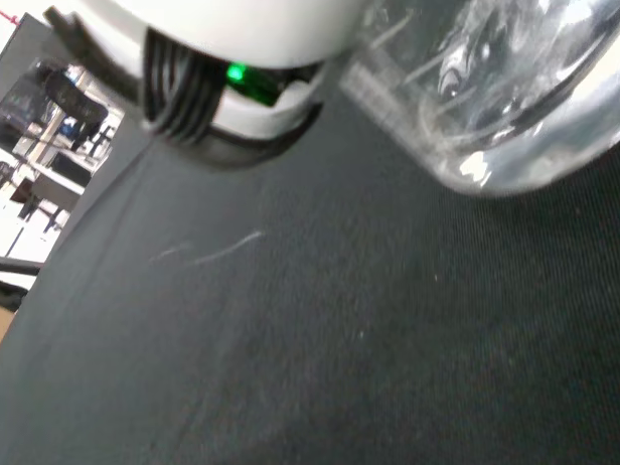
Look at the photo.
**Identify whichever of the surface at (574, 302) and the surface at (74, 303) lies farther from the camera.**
The surface at (74, 303) is the farther one.

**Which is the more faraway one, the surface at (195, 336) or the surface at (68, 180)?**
The surface at (68, 180) lies farther out.

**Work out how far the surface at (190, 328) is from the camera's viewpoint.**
24.0 cm.

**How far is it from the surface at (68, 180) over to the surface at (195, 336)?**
Roughly 388.4 cm.

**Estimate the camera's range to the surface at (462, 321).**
Around 12.5 cm.

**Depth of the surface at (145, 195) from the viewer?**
45.2 cm, roughly.

